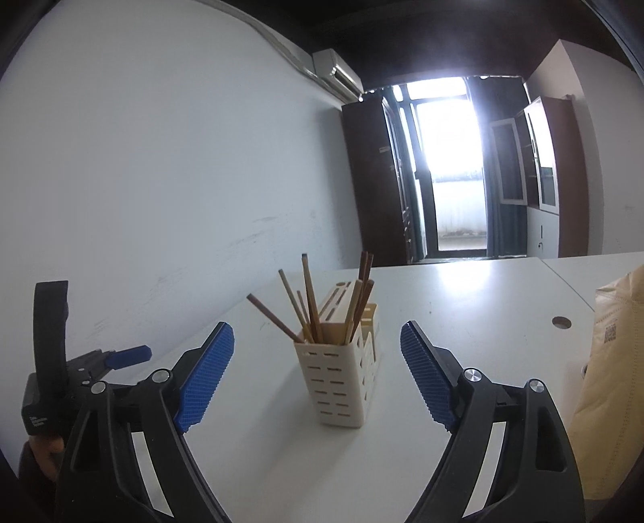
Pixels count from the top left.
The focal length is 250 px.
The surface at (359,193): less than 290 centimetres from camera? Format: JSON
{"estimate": true}
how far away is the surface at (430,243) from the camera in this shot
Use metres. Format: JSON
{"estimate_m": 3.11}
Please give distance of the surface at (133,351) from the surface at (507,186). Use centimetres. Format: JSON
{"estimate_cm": 325}
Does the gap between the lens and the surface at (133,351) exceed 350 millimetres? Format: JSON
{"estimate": false}
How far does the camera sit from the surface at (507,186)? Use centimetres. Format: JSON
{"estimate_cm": 218}
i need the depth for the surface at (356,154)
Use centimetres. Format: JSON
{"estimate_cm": 216}
